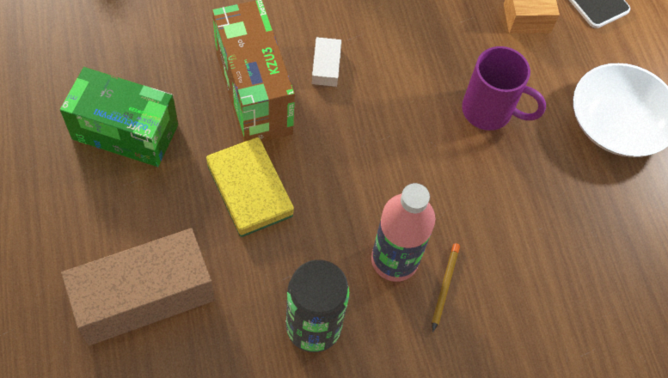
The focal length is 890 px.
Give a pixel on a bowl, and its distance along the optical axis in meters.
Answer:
(627, 110), 1.249 meters

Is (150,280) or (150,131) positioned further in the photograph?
(150,131)

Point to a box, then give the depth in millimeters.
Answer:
(254, 71), 1122 millimeters

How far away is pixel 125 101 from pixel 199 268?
0.798 ft

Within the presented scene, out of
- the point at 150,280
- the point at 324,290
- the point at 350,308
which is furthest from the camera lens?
the point at 350,308

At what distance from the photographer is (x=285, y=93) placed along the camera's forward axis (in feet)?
3.644

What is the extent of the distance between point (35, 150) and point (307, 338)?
0.447 m

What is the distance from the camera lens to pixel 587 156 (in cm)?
121.6

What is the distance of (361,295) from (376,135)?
230mm

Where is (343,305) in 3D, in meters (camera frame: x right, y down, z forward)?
(0.010, 0.126, 0.969)

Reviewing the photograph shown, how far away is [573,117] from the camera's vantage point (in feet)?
4.078

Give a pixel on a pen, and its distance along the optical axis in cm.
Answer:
[445, 286], 110.9 cm

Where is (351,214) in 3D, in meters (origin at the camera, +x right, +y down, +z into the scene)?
(0.022, 0.033, 1.155)

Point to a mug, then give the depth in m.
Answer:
(497,102), 1.162 m

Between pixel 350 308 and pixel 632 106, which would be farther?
pixel 632 106

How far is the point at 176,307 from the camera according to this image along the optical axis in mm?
1059

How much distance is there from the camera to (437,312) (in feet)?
3.589

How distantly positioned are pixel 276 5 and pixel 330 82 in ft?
0.515

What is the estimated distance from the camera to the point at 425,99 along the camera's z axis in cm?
124.1

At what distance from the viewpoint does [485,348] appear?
108.6 cm

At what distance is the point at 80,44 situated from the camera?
1.246 m
